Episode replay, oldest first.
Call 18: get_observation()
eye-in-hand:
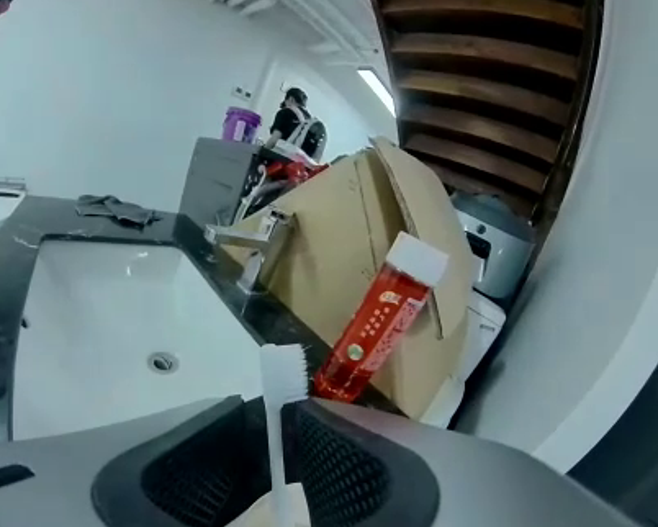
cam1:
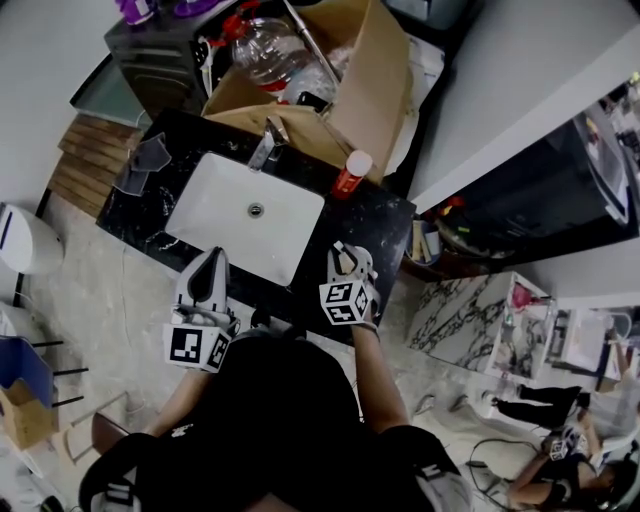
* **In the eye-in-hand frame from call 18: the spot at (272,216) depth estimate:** 40.0 cm
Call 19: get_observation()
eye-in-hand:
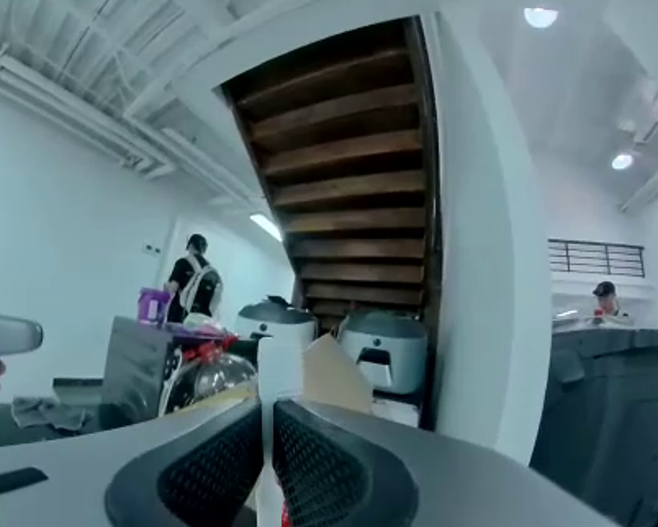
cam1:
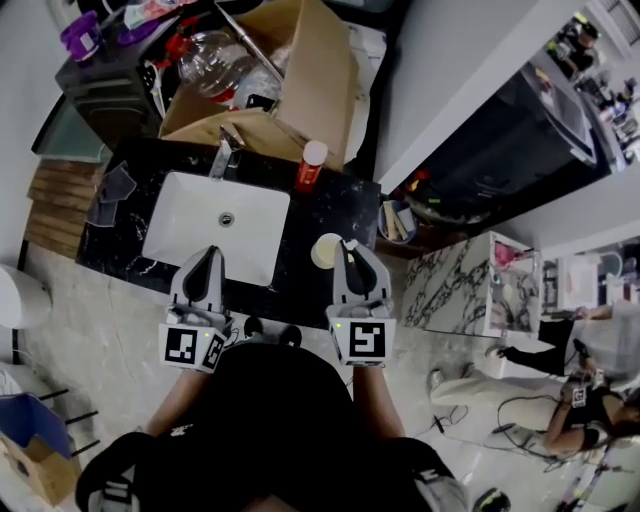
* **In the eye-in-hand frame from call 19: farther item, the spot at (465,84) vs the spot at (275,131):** the spot at (275,131)
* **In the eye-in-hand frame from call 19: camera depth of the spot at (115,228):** 178.1 cm
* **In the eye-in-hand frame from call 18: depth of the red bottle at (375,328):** 25.0 cm
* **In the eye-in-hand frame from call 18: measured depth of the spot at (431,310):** 28.8 cm
